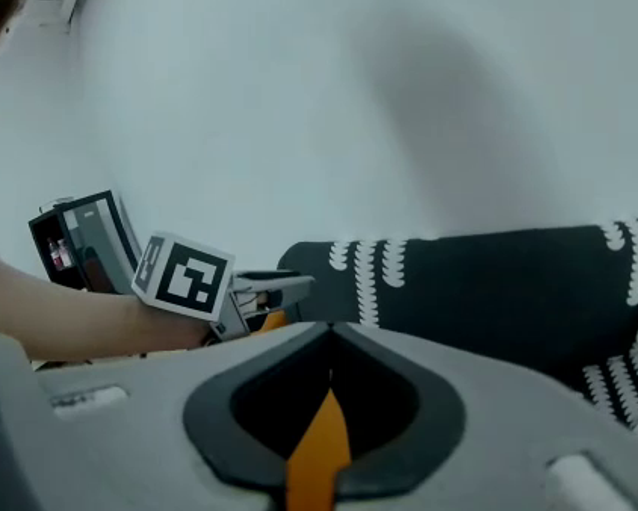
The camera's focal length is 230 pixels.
Of the point at x=451, y=331 and the point at x=226, y=327, nearest the camera position is the point at x=226, y=327.
Looking through the camera, the point at x=396, y=330 is about 48.2 cm away.
The distance between the lens and the point at x=321, y=238 is 59.0 cm.
Between the point at x=230, y=303 and the point at x=415, y=41, the greater distance from the camera belongs to the point at x=415, y=41.
The scene depth at the point at x=300, y=18 is 33.7 cm.
The point at x=396, y=330 lies at a distance from the point at x=230, y=303 of about 38.3 cm.
